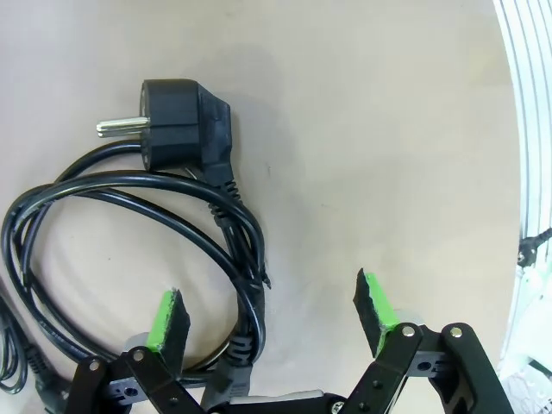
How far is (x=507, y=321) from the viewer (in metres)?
0.195

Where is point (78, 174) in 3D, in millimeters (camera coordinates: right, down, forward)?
(-100, -19, 135)

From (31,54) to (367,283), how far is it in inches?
8.31

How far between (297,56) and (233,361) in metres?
0.154

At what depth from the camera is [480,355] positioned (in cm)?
7.7

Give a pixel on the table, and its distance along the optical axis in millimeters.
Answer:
[388, 130], 146 millimeters

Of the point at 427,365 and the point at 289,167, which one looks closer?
the point at 427,365

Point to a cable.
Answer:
(181, 121)

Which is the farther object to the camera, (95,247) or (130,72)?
(95,247)

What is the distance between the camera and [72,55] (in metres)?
0.121

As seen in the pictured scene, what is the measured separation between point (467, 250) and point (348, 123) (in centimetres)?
11.1

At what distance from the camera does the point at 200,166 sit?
120 mm

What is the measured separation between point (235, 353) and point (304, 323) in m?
0.045

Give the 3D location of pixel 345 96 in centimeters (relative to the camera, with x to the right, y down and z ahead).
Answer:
(3.2, -5.5, 13.9)

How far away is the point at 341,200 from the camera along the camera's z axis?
0.154 m

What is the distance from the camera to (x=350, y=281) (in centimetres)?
16.8

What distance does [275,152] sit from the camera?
145 mm

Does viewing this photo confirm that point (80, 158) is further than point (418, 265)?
No

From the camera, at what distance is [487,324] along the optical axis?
0.630 ft
